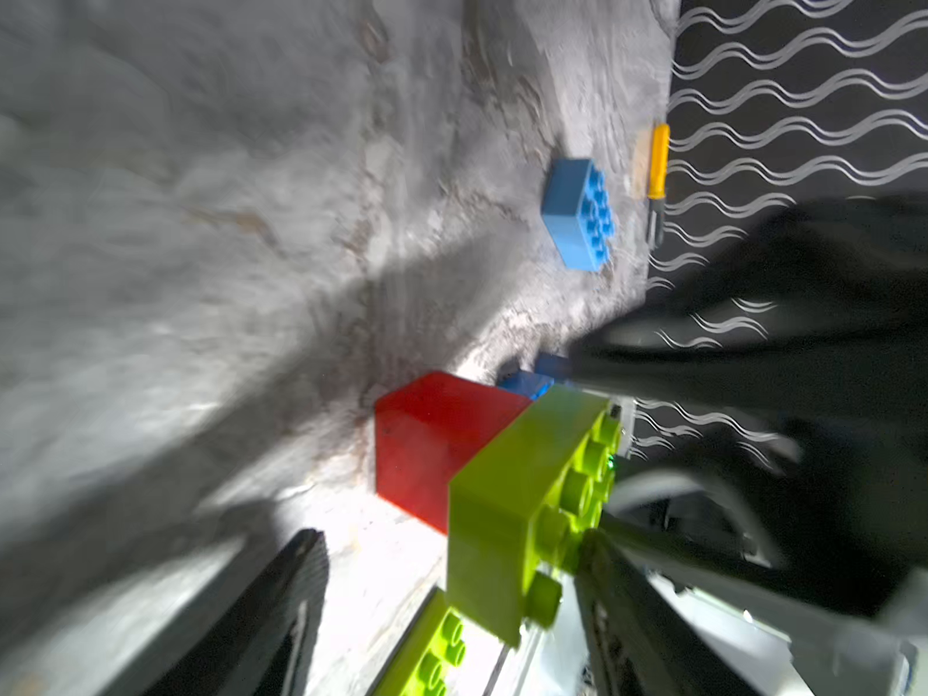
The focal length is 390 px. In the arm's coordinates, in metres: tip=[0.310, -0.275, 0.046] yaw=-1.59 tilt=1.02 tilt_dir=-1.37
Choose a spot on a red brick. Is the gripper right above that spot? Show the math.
Red brick: pixel (427, 442)
Where the gripper would land: (452, 552)
Gap right in the image ≈ 0.013 m, ignoring height (the point only appears left of the landing spot because of the viewpoint)
Gap up in the image ≈ 0.017 m
Image right, in the arm's axes = (cos(yaw), sin(yaw)) = (cos(-1.59), sin(-1.59)) = (-0.019, -1.000)
Image up, in the arm's axes = (-sin(yaw), cos(yaw)) = (1.000, -0.019)
Move = gap right × image right + gap up × image up = 0.013 × (-0.019, -1.000) + 0.017 × (1.000, -0.019) = (0.017, -0.013) m
New position = tip + move = (0.310, -0.275) + (0.017, -0.013) = (0.327, -0.288) m
Length of the move = √(0.017² + (-0.013)²) = 0.021 m
Lined up (within 0.02 m)? 0.021 ≥ 0.02, so no
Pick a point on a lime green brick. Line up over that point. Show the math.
Lime green brick: pixel (512, 520)
Where the gripper would land: (452, 552)
Gap right in the image ≈ -0.005 m, ignoring height (the point only appears right of the landing spot because of the viewpoint)
Gap up in the image ≈ 0.020 m
Image right, in the arm's axes = (cos(yaw), sin(yaw)) = (cos(-1.59), sin(-1.59)) = (-0.019, -1.000)
Image up, in the arm's axes = (-sin(yaw), cos(yaw)) = (1.000, -0.019)
Move = gap right × image right + gap up × image up = -0.005 × (-0.019, -1.000) + 0.020 × (1.000, -0.019) = (0.020, 0.005) m
New position = tip + move = (0.310, -0.275) + (0.020, 0.005) = (0.330, -0.270) m
Length of the move = √(0.020² + 0.005²) = 0.021 m
Lined up already (within 0.02 m)? 0.021 ≥ 0.02, so no
